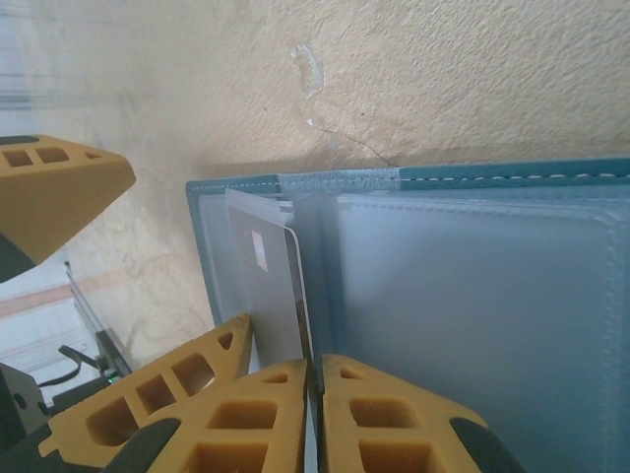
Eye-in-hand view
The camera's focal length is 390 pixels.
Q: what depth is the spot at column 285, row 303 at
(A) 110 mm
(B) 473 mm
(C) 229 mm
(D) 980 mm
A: (A)
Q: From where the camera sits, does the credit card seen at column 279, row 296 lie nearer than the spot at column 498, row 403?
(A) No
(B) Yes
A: (A)
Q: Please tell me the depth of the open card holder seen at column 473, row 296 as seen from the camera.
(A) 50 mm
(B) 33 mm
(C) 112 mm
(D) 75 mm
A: (D)
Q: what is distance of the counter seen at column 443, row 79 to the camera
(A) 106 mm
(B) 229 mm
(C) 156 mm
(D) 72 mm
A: (D)
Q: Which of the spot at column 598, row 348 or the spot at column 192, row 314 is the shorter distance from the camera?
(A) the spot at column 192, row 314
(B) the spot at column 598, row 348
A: (B)
